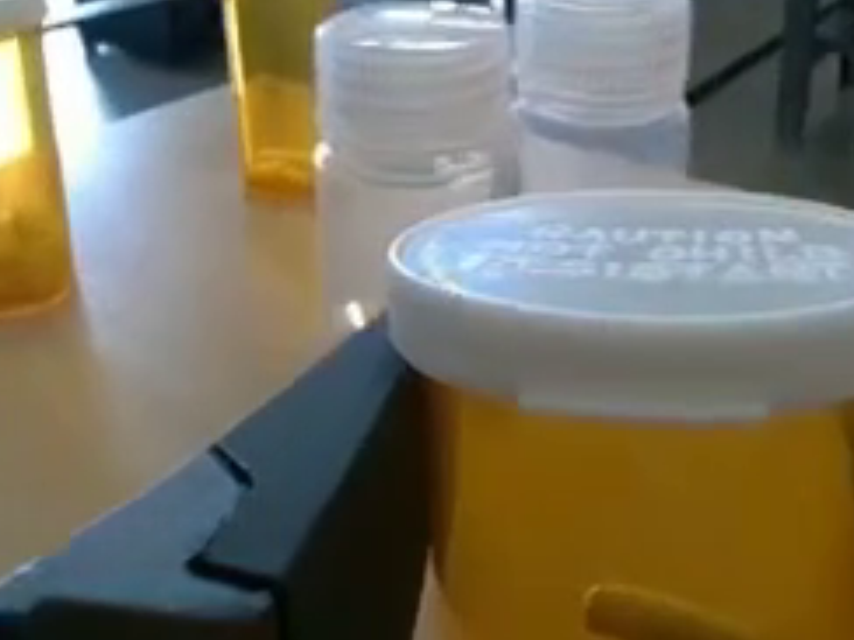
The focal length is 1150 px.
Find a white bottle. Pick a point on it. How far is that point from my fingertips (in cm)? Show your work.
Where the fingertips would meet: pixel (682, 376), depth ≈ 10.9 cm
White bottle: pixel (600, 36), depth ≈ 19.8 cm
Forward = object depth - fingertip depth = 19.8 - 10.9 = 8.9 cm
Right of the fingertips ≈ -0.6 cm
Down from the fingertips ≈ -4.3 cm
Total distance = √(forward² + right² + down²) = √(8.9² + (-0.6)² + (-4.3)²) = 9.9 cm
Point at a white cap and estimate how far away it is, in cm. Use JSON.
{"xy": [610, 323], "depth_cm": 8.2}
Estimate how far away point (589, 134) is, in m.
0.203
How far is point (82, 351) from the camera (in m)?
0.203
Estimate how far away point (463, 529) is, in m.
0.087
